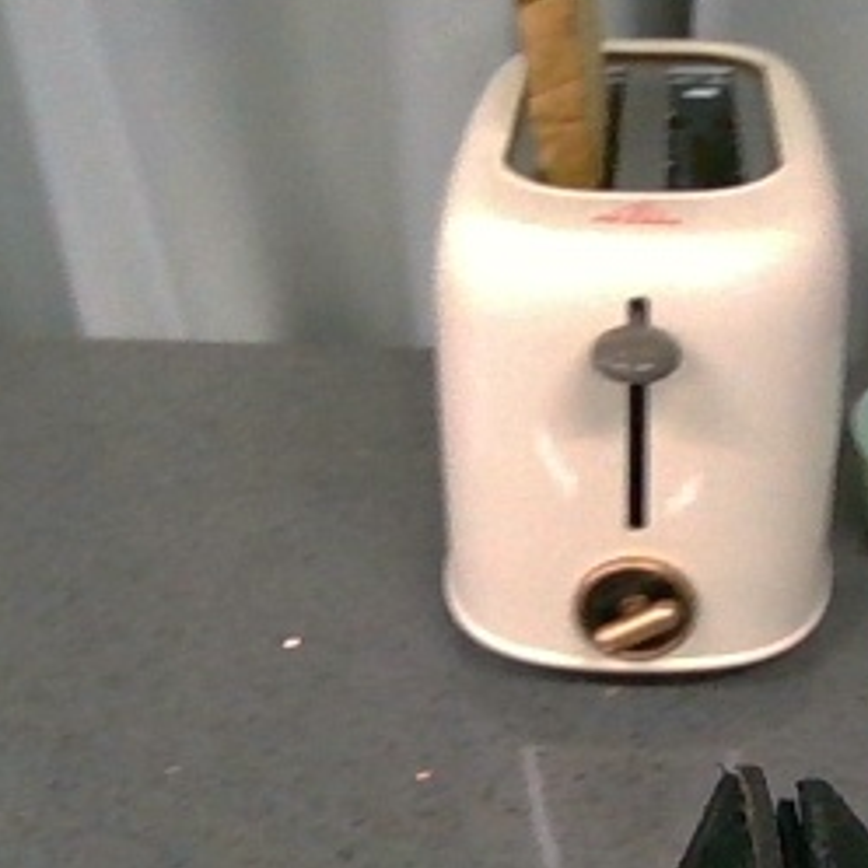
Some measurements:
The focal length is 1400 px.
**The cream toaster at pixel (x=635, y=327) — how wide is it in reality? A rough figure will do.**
12 centimeters

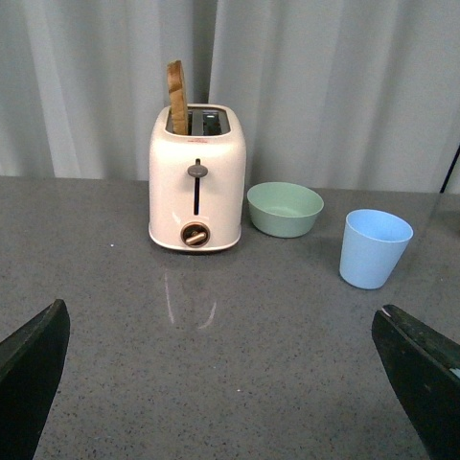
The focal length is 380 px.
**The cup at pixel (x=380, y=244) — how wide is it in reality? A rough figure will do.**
7 centimeters

